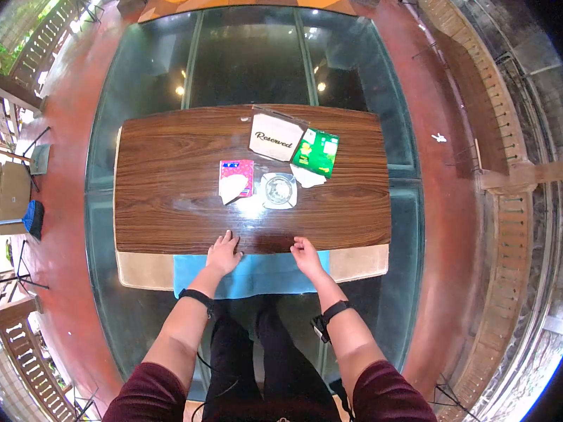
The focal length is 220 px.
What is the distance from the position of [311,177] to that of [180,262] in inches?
26.91

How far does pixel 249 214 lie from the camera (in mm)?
654

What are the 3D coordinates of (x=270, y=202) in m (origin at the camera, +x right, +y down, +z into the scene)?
(-0.032, -0.026, 0.657)

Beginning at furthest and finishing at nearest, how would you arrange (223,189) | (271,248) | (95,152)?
(95,152), (271,248), (223,189)

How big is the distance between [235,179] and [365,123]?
49.6 cm

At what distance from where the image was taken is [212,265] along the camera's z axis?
47.3cm

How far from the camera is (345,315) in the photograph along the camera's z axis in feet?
1.230

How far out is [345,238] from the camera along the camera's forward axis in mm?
679

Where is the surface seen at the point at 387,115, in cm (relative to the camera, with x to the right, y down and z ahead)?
(75.9, -66.3, 128.7)

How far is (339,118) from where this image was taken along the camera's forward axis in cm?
67.8

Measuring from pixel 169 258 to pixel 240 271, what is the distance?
0.399 metres

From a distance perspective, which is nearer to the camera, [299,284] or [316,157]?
[316,157]

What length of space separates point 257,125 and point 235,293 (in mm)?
759

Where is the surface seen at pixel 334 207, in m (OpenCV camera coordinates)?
(0.168, -0.010, 0.674)

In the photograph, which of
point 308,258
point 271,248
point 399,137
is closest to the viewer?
point 308,258

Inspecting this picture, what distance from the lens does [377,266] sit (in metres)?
1.108

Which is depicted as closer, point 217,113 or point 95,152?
point 217,113

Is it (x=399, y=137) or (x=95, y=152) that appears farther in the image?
(x=399, y=137)

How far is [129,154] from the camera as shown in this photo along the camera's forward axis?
0.591 m

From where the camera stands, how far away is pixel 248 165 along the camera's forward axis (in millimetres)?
592

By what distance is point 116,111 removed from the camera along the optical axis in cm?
106.6

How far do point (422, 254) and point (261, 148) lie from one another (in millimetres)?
1227

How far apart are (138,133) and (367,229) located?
86.3cm
